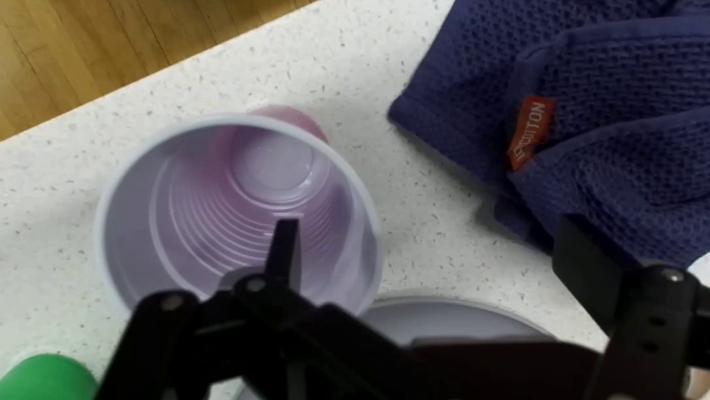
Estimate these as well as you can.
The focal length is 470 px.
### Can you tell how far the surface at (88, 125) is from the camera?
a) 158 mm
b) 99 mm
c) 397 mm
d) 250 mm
d

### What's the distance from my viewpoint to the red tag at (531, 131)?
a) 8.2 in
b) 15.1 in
a

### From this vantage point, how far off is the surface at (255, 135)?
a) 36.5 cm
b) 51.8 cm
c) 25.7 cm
c

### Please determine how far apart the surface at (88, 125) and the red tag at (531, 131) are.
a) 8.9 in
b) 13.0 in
a

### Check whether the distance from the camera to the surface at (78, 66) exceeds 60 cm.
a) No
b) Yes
b

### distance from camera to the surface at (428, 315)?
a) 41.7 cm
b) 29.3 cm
b

